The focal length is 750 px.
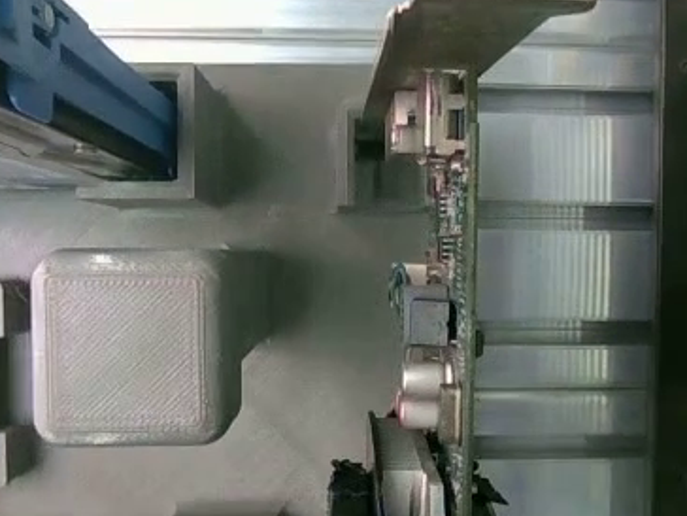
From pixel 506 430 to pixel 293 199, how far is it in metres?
0.108

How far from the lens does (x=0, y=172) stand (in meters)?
0.201

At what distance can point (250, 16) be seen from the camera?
0.834 feet

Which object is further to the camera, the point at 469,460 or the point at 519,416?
the point at 519,416

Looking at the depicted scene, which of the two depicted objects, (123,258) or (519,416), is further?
(519,416)

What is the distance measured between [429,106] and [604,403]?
0.546 feet

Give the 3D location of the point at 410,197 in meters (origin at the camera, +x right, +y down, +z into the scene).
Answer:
(0.022, -0.019, 0.240)

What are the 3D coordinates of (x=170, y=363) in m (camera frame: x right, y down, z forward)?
(-0.025, 0.015, 0.108)

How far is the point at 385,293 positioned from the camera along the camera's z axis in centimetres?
24.9

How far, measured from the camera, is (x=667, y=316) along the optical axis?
237mm

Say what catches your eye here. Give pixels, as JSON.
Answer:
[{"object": "gpu", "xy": [442, 278]}]

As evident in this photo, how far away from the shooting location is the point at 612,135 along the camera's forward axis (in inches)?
9.96

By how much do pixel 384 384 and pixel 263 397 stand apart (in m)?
0.041

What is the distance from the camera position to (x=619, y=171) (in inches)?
9.96

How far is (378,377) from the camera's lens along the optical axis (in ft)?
0.820

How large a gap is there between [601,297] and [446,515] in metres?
0.150

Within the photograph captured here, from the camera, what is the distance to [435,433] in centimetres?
14.5
